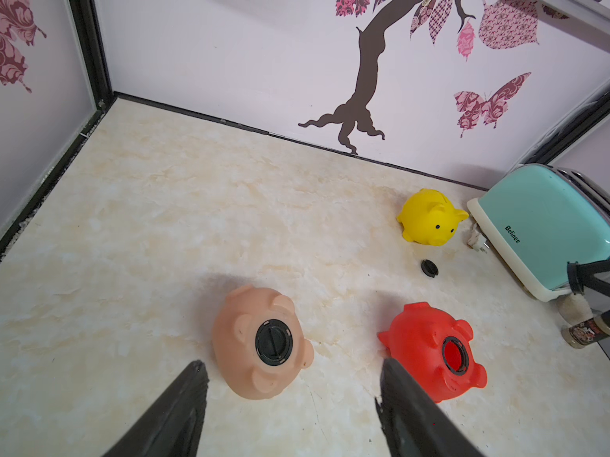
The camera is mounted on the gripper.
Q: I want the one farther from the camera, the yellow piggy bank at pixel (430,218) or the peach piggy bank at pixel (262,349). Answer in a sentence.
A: The yellow piggy bank is farther.
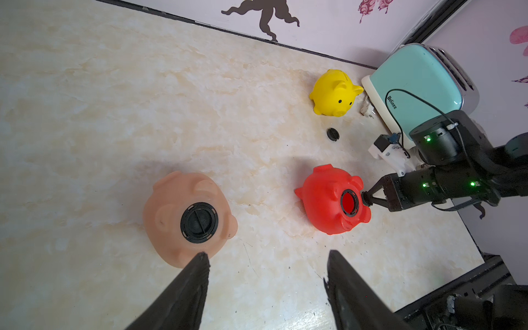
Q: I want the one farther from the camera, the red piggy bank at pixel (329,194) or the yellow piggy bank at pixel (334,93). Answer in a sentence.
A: The yellow piggy bank is farther.
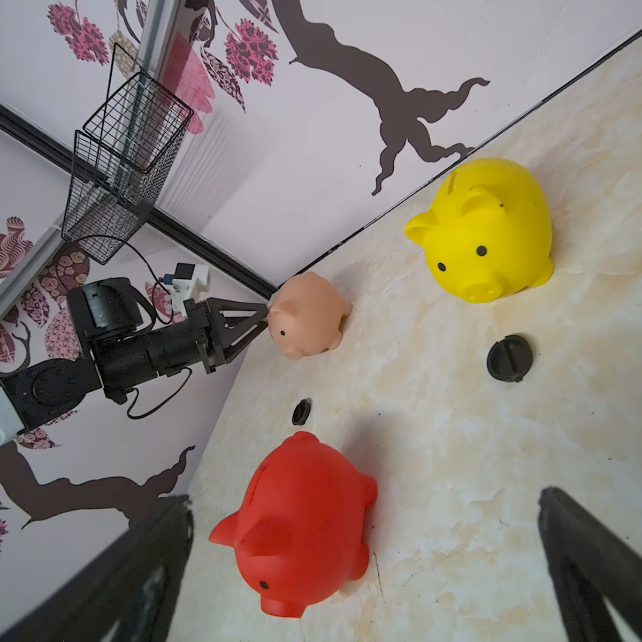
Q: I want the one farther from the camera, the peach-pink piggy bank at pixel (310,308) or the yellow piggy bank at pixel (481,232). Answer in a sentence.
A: The peach-pink piggy bank is farther.
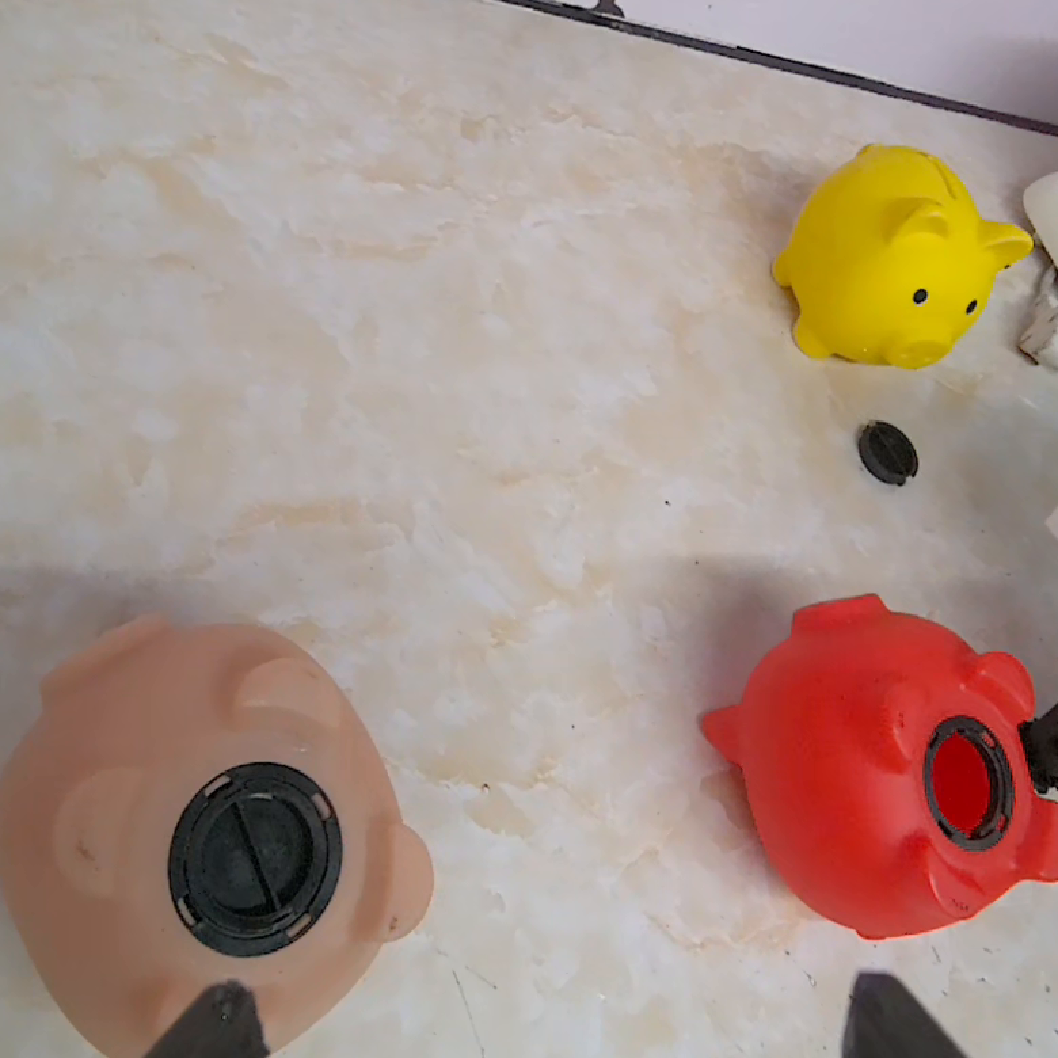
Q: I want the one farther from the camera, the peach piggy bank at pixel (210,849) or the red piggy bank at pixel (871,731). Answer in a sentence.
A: The red piggy bank is farther.
